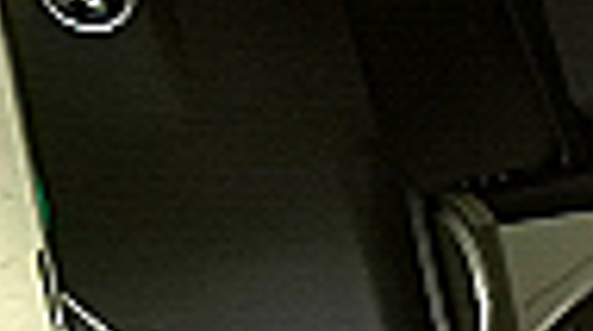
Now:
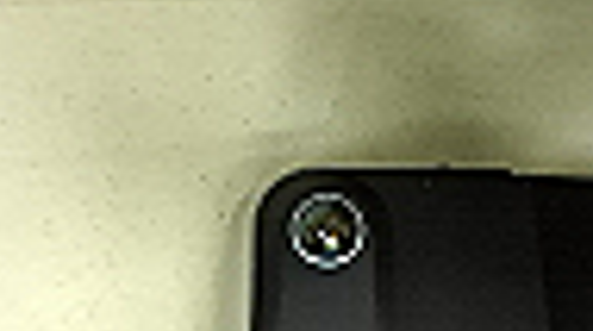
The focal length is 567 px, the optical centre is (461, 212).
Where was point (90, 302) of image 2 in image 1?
out of view
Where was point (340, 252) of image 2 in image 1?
[108, 15]
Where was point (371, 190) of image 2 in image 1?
out of view
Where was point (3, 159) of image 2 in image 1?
out of view
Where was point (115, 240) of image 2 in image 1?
out of view
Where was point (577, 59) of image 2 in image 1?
out of view
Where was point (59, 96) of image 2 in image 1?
out of view
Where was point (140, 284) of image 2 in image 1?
out of view
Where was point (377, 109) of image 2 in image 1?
out of view
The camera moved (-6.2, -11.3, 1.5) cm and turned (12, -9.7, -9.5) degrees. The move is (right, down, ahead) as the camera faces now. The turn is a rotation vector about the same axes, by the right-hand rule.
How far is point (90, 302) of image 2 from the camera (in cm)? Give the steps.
Same point in image 1: out of view, so can't triangulate
Estimated depth ≈ 66.8 cm
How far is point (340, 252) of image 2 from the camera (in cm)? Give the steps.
Same point in image 1: (108, 15)
Lens distortion: small
With the camera's turn undone = (108, 15) rotated by (-12, 9.7, 9.5) degrees = (266, 110)
Disparity in y = 110 − 252 = -142 px
Pixels from centre = 110 − 212 = -102 px
Depth = (focal length × move down − pixels from centre × move ahead) / disparity = (567 × (-11.3) − (-102) × 1.5) / (-142) = (-6407.1 − (-153)) / (-142) = -6254.1 / (-142) = 44.0 cm
